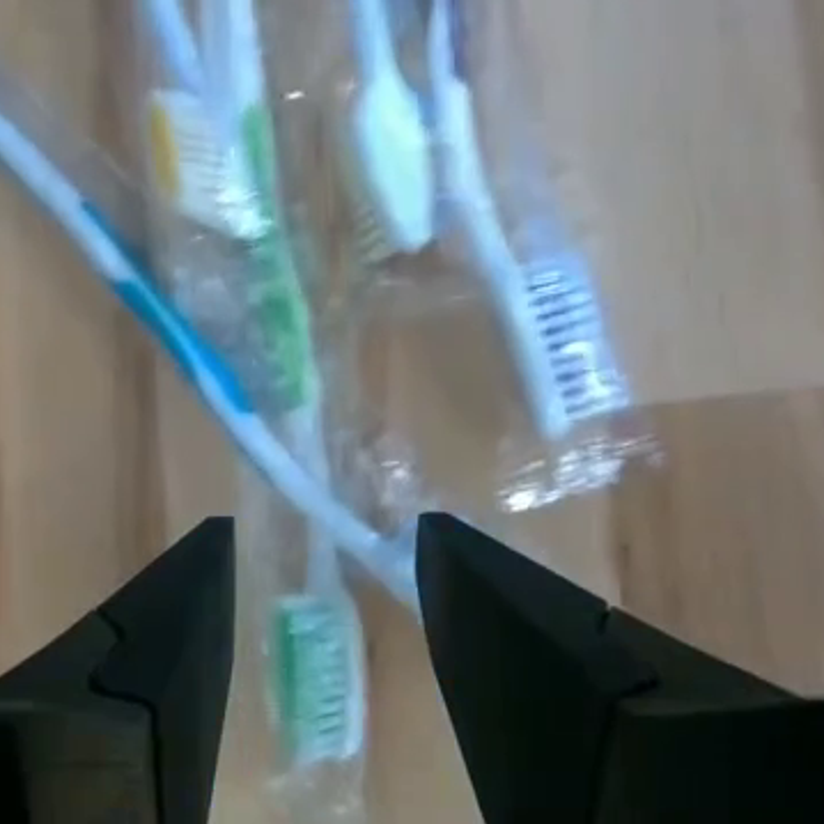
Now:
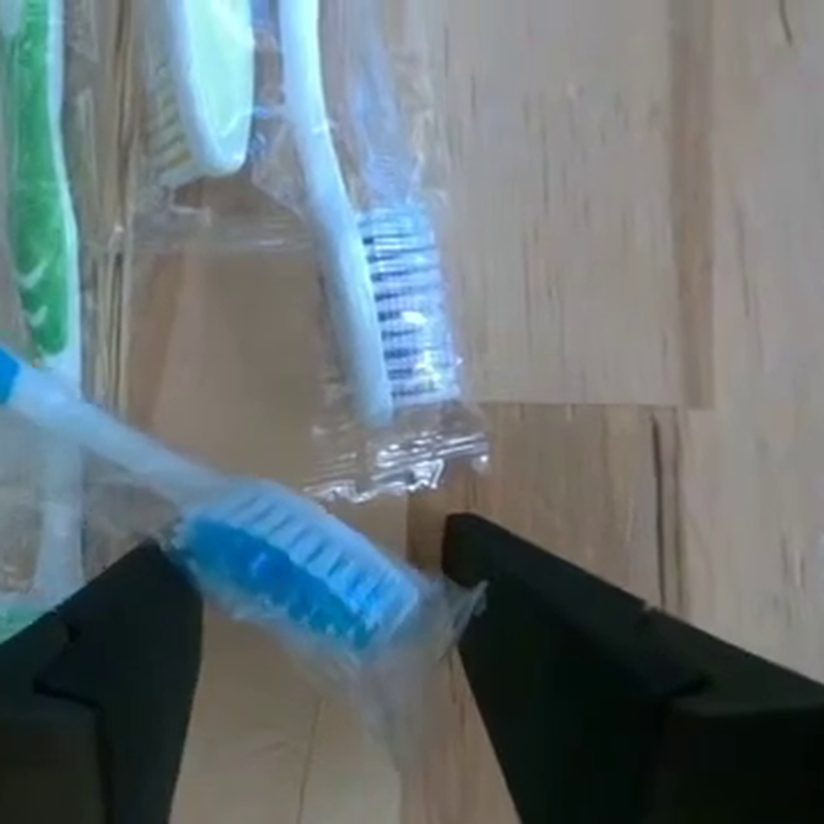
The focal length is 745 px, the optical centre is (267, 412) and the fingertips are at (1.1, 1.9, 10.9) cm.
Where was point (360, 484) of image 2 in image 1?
[549, 485]
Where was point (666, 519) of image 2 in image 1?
out of view
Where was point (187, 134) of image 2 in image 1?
[380, 224]
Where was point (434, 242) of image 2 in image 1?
[588, 281]
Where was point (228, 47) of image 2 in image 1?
[410, 145]
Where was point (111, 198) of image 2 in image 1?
[327, 275]
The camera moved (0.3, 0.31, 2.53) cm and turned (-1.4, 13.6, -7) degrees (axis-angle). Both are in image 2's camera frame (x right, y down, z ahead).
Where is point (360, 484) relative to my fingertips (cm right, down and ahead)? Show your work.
Match in image 1: (549, 485)
Lens distortion: small
Without the rotation = (549, 485) rotated by (1.4, -13.6, 7) degrees = (351, 484)
Parallax in x = 351 - 360 = -9 px, too small to triangulate
Estimated depth ≈ 10.8 cm
Right of the camera = (x - centre x) × depth / focal length = (360 - 267) × 10.8 / 745 = 1.3 cm
Down from the camera = (y - centre y) × depth / focal length = (484 - 412) × 10.8 / 745 = 1.0 cm
From the fingertips = (right, down, depth) - fingertips = (1.3, 1.0, 10.8) - (1.1, 1.9, 10.9) = (0.2, -0.9, -0.1) cm
Would the fingertips close on that exact spot? yes
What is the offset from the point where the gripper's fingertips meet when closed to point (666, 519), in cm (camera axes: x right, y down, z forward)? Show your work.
Match in image 1: out of view, so can't triangulate
Estimated depth ≈ 10.0 cm
Right of the camera = (x - centre x) × depth / focal length = (666 - 267) × 10.0 / 745 = 5.4 cm
Down from the camera = (y - centre y) × depth / focal length = (519 - 412) × 10.0 / 745 = 1.4 cm
From the fingertips = (right, down, depth) - fingertips = (5.4, 1.4, 10.0) - (1.1, 1.9, 10.9) = (4.3, -0.5, -0.9) cm
Would the fingertips close on that exact spot? maybe
